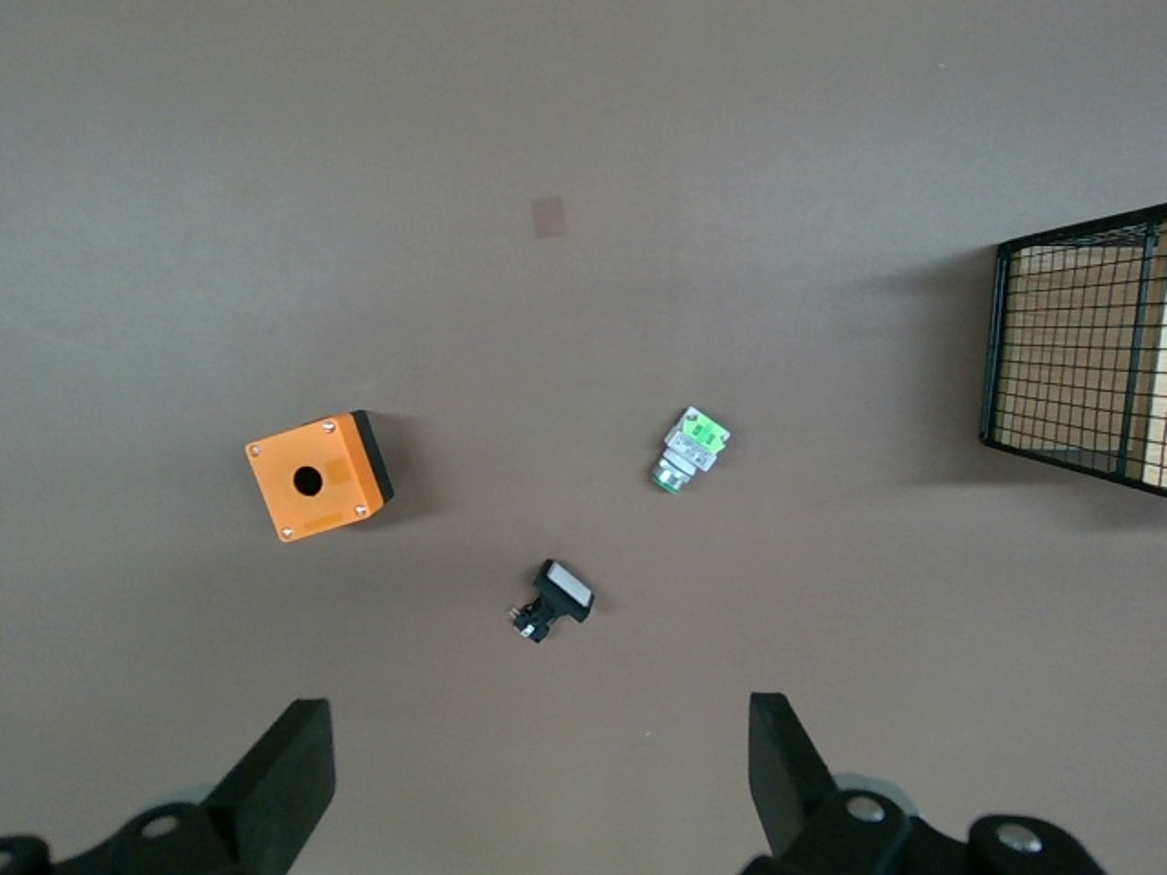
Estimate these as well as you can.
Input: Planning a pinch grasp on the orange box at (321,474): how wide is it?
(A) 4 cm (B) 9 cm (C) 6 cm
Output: B
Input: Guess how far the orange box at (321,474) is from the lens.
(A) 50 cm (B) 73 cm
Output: A
